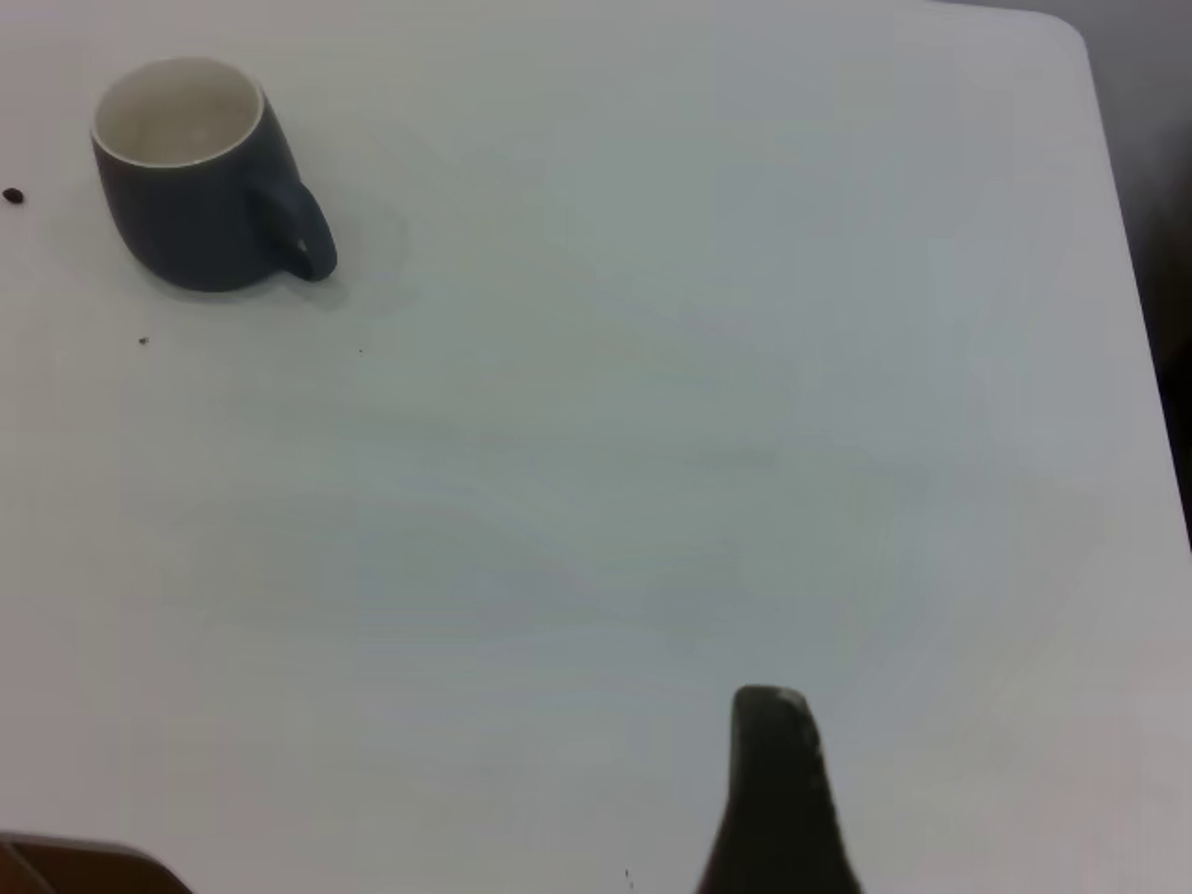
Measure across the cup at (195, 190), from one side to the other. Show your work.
True size ≈ 9.3 cm
Edges: (118, 228), (287, 146)
Size in the image = √((287 − 118)² + (228 − 146)²) = 188 px
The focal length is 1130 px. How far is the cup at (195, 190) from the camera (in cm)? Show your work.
Depth = focal length × true size / size in the image = 1130 × 9.3 / 188 = 55.9 cm
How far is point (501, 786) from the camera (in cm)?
47.0
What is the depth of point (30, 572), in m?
0.514
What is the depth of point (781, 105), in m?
0.687
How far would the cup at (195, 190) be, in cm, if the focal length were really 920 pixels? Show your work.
Depth = focal length × true size / size in the image = 920 × 9.3 / 188 = 45.5 cm
